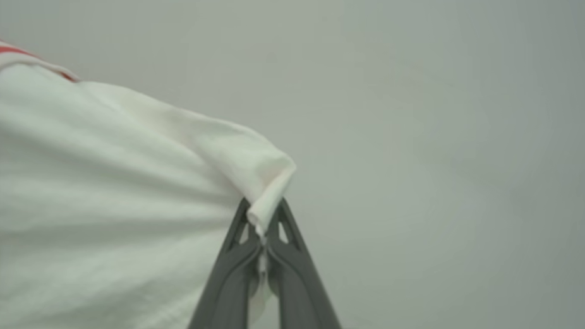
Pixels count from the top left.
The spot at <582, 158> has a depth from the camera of 47.4 cm.
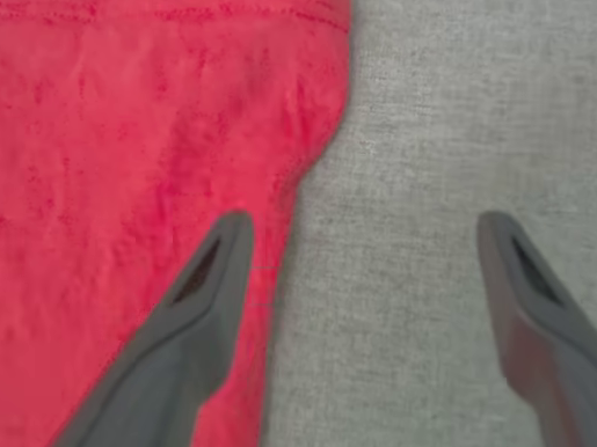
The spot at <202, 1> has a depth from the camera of 19.7 cm.
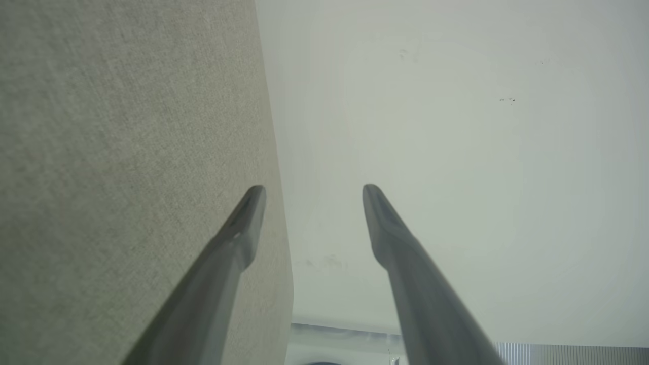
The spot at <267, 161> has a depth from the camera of 33.1 cm.
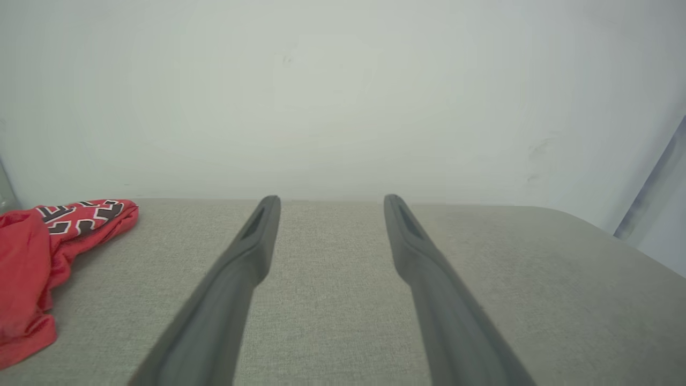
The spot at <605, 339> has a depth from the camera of 27.3 cm.
